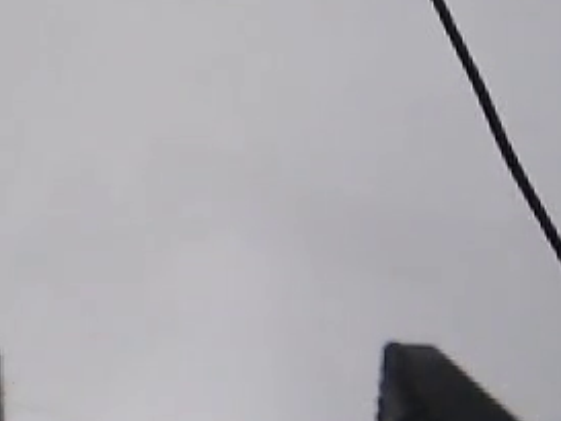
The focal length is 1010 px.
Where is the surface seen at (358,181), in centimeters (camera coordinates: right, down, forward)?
(5.8, -2.2, 76.7)

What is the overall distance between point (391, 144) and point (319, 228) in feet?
0.279

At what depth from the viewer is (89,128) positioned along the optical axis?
83.2 cm

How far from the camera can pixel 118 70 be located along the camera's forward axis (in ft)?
2.679

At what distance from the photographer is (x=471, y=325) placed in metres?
0.758

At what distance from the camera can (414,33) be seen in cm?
74.0

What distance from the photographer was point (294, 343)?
0.801m

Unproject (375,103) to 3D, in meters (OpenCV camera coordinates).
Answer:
(0.069, -0.079, 0.755)

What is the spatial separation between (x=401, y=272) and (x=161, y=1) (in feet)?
0.927

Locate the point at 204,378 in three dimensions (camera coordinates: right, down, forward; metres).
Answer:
(-0.062, 0.136, 0.829)

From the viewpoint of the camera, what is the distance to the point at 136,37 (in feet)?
2.651

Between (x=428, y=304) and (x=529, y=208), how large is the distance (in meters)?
0.101

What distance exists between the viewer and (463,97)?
2.413ft

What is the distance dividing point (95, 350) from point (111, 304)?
4.3cm

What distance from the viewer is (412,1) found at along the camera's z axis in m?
0.737

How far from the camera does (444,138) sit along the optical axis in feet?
2.439

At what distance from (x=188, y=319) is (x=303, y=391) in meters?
0.107

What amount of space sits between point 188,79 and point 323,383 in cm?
25.9
